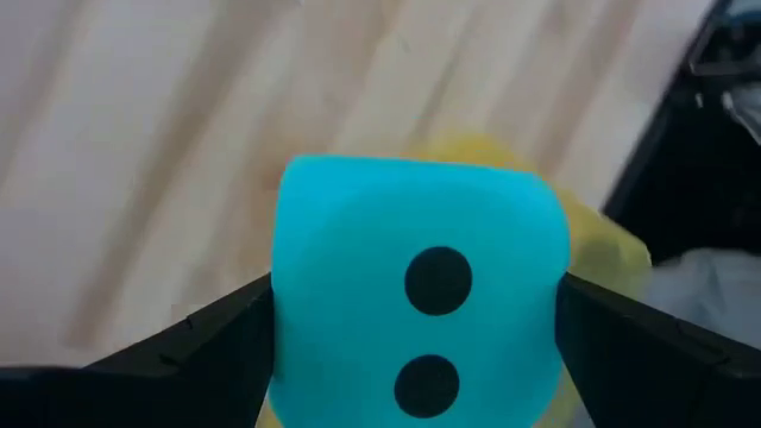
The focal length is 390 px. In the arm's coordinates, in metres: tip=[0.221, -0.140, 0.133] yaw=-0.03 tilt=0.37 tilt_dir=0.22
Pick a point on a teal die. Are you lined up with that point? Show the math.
Teal die: pixel (416, 296)
Going straight down, the gripper lands at: (419, 284)
Gap right in the picture ~ -0.008 m
Gap up in the picture ~ 0.005 m, after correcting for the viewing angle (in raw pixels, the point is below the landing spot)
Picture right, in the arm's axes = (cos(yaw), sin(yaw)) = (cos(-0.03), sin(-0.03)) = (1.000, -0.030)
Picture up, in the arm's axes = (-sin(yaw), cos(yaw)) = (0.030, 1.000)
Move = gap right * picture right + gap up * picture up = -0.008 * (1.000, -0.030) + 0.005 * (0.030, 1.000) = (-0.008, 0.005) m
Target = tip + move = (0.221, -0.140) + (-0.008, 0.005) = (0.213, -0.135) m
Length of the move = sqrt((-0.008)**2 + 0.005**2) = 0.009 m
Lined up (within 0.02 m)? 0.009 < 0.02, so yes
